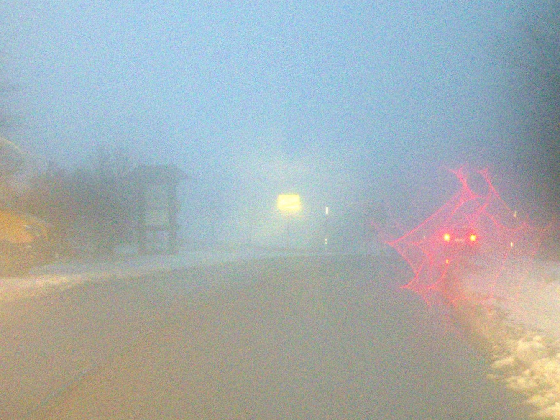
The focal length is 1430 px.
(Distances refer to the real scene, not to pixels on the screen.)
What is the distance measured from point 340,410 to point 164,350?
431cm

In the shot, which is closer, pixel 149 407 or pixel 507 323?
pixel 149 407

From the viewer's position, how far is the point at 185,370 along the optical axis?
12.9 m

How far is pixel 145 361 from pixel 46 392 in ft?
8.00

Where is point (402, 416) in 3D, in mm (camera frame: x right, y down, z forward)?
(863, 1438, 10078)

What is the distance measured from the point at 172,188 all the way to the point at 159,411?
35030mm

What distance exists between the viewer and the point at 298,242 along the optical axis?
208 ft

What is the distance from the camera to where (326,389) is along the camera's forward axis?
11.5 metres

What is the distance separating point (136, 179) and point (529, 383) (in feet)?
112

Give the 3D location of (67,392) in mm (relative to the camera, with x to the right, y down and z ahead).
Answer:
(-1680, 1428, 11304)

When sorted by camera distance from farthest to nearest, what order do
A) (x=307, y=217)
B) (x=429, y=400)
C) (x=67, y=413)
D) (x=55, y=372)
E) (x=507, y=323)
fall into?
(x=307, y=217)
(x=507, y=323)
(x=55, y=372)
(x=429, y=400)
(x=67, y=413)

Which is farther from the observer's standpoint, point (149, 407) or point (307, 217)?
point (307, 217)

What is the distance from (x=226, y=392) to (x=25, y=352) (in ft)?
9.80

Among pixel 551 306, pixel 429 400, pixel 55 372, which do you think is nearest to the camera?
pixel 429 400

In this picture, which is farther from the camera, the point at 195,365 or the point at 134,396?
the point at 195,365

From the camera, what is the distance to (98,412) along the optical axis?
10.2 meters

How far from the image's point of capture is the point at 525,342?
14.2m

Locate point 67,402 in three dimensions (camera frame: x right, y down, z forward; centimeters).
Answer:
(-157, 142, 1061)

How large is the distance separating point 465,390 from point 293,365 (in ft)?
6.68

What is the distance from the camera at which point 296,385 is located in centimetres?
1196

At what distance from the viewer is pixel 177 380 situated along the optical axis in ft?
39.5

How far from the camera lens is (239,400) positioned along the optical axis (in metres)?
10.8

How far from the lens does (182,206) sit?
4510 cm
